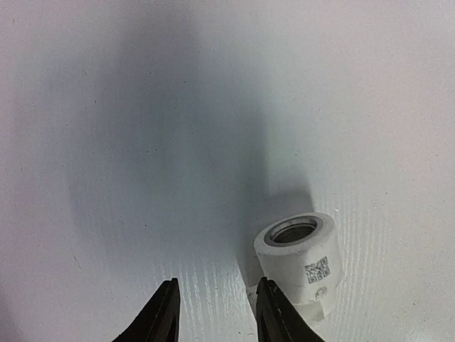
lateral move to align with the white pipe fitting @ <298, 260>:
Right 3 cm
